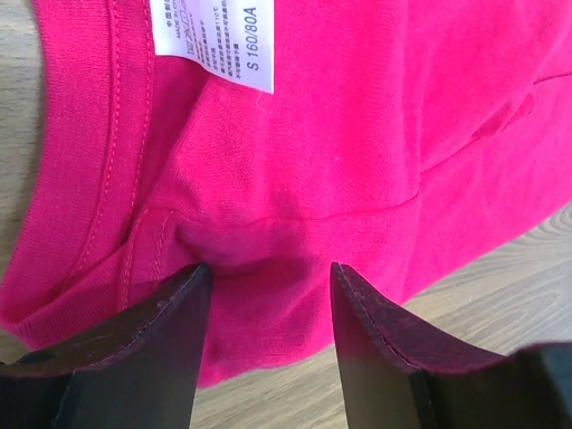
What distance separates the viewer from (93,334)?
86 mm

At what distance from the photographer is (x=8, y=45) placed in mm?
107

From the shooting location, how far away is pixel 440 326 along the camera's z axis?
266 mm

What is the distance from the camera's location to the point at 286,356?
0.550 feet

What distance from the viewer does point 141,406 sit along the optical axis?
0.080m

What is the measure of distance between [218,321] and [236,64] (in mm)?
87

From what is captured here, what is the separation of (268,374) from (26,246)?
0.363 feet

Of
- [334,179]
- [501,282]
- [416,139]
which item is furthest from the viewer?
[501,282]

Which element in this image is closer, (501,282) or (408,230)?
(408,230)

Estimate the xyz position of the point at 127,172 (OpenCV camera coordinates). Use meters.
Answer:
(-0.045, -0.012, 0.125)

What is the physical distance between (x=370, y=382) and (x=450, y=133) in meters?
0.148

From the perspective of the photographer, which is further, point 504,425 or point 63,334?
point 63,334

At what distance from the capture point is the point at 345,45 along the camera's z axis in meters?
0.157

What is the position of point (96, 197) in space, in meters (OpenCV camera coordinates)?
(-0.053, -0.005, 0.122)

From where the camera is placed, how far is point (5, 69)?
10.7 centimetres

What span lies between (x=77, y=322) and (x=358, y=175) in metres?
0.107

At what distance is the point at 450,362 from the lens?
6.6 centimetres

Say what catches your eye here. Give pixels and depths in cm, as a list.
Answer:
- cloth (372, 84): 16.3 cm
- white neck label (210, 22): 11.0 cm
